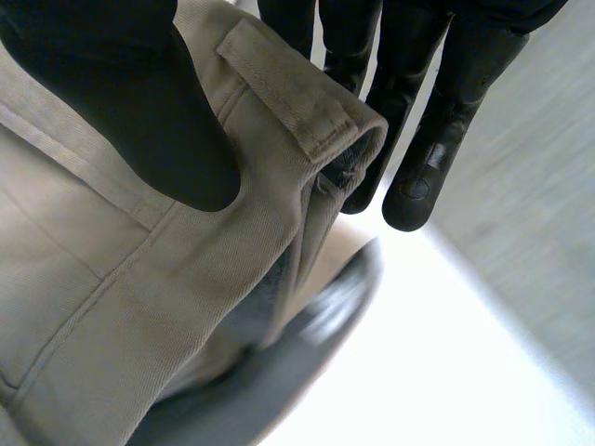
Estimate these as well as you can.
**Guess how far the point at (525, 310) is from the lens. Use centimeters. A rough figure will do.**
64 cm.

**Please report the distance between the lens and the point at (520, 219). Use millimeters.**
626 mm.

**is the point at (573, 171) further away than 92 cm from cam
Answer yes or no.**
No.

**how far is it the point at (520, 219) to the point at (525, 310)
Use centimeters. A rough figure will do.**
16 cm.

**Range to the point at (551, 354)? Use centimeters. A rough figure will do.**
62 cm.

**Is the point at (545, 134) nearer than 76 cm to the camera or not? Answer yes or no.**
Yes.

